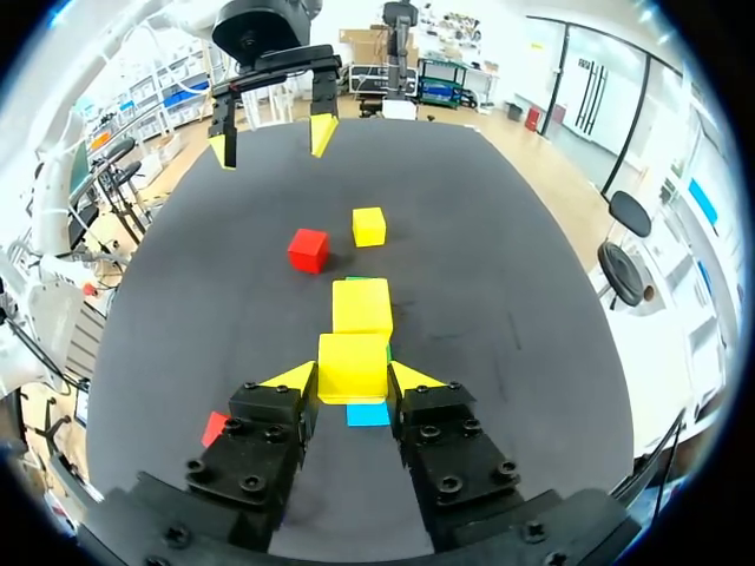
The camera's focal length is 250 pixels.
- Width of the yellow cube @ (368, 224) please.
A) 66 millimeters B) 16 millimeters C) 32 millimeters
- C)
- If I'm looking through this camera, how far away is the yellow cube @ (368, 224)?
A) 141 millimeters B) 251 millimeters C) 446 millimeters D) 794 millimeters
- B)
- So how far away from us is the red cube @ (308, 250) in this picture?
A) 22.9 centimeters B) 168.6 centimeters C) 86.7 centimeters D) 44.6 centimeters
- A)
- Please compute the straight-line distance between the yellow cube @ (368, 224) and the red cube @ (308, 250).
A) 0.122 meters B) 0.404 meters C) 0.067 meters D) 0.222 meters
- C)
